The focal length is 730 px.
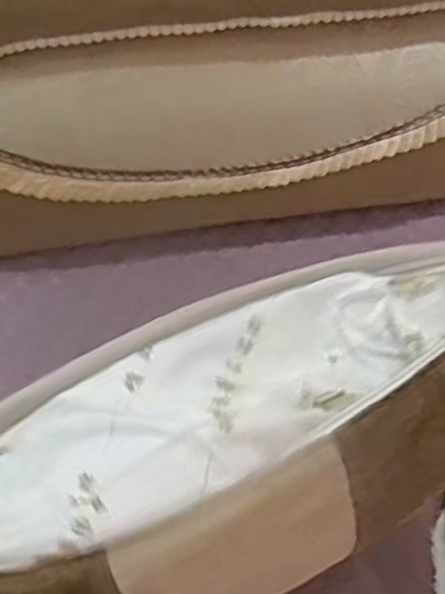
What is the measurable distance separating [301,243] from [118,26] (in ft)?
1.466

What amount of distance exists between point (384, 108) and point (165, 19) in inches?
10.90

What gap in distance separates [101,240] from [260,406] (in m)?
0.517

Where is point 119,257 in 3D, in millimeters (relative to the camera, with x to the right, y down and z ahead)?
(-136, -55, 957)

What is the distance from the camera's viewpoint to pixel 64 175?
29.77 inches

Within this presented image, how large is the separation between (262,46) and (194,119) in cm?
10.8

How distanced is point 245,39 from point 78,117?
0.184 metres

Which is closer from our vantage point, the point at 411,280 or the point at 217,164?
the point at 411,280

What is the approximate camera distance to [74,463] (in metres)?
0.429

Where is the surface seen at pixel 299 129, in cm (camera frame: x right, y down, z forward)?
(8.4, -18.6, 79.3)

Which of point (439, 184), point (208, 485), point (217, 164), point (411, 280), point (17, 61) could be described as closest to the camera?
point (208, 485)

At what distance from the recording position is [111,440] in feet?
1.418

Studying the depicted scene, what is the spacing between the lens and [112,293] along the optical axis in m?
0.952

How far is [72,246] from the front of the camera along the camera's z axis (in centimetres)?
91.5

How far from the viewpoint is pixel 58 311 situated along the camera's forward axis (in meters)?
0.928

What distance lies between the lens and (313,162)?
0.834 m

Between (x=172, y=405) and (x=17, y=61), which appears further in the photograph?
(x=17, y=61)

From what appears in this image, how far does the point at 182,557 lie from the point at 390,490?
0.455ft

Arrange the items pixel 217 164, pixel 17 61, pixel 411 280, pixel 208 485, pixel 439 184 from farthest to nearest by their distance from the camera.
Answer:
pixel 439 184 > pixel 217 164 > pixel 17 61 > pixel 411 280 > pixel 208 485

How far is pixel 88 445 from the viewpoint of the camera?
432mm

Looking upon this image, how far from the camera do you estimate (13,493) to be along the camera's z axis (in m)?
0.448

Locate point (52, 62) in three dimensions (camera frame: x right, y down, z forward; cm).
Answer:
(-16.2, -22.4, 66.9)
